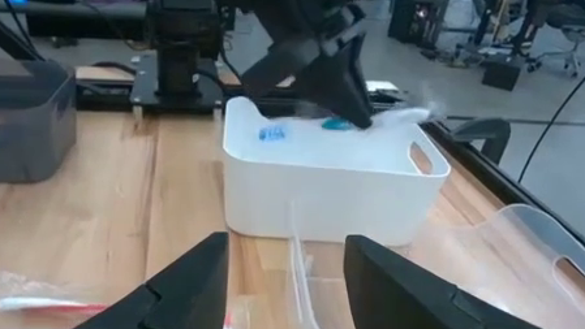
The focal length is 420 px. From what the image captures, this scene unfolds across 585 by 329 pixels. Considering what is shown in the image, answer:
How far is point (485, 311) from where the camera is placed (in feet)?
0.22

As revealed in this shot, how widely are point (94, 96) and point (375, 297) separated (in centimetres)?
55.4

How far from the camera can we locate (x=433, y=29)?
13.655ft

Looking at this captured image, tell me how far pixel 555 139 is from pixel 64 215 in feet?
10.76

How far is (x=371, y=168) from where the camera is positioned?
47.8 cm

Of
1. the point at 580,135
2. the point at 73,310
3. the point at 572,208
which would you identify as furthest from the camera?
the point at 580,135

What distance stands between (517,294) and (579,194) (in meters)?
2.40

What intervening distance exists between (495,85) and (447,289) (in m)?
4.14

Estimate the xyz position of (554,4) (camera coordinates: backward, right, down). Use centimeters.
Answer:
(-388.2, 224.7, -137.9)

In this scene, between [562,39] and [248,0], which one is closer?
[248,0]

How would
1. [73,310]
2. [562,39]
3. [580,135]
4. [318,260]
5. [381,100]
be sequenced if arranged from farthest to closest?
1. [562,39]
2. [580,135]
3. [381,100]
4. [318,260]
5. [73,310]

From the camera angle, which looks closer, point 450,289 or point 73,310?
point 450,289

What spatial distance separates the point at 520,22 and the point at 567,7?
1.277ft

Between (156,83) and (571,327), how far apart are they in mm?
540

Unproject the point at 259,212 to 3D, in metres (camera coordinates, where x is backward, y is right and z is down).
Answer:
(-0.360, -0.028, 0.041)

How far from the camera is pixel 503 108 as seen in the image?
3.32 metres

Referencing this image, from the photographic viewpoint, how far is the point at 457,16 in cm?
409.0

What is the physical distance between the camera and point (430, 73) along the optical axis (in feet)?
12.67

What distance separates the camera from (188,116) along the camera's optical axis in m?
0.58

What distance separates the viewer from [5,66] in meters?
0.47

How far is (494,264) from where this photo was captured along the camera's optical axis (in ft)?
1.30

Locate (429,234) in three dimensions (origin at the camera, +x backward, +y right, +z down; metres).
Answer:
(-0.423, 0.132, 0.069)

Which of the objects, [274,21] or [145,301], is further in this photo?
[274,21]
